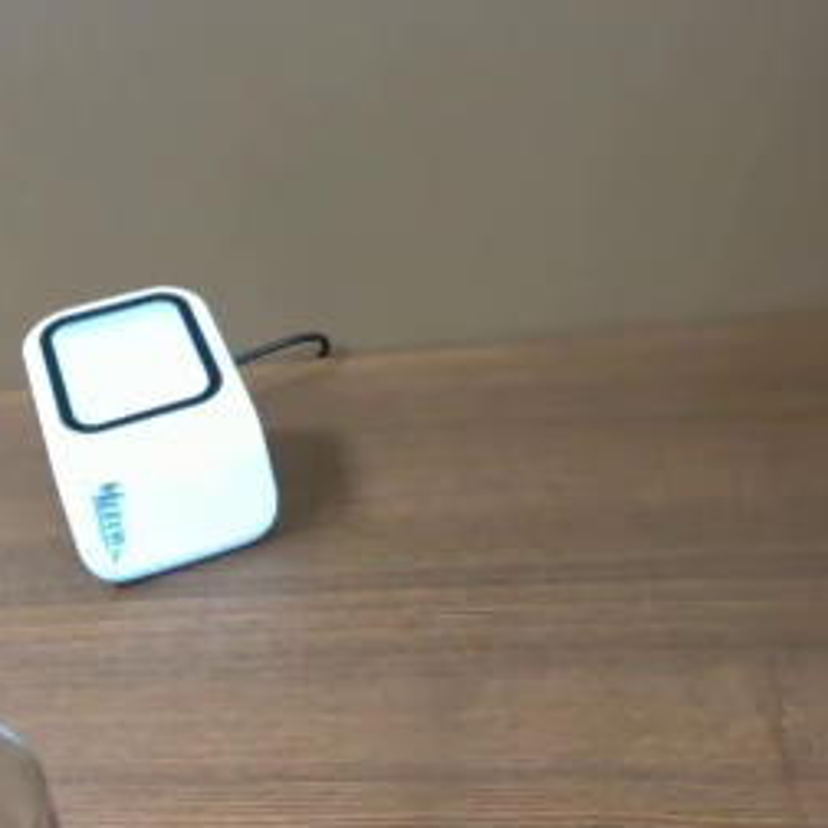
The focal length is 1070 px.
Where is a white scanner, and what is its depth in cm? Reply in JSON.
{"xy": [152, 432], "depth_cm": 45.1}
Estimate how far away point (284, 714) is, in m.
0.37
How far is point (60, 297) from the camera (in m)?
0.64
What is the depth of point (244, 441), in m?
0.46
